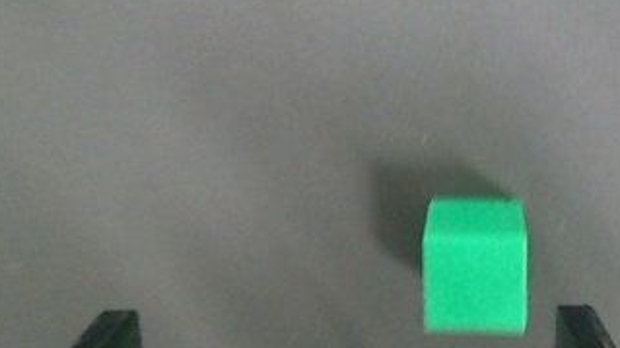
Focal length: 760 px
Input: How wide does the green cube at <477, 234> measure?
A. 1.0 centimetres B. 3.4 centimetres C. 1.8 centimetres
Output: B. 3.4 centimetres
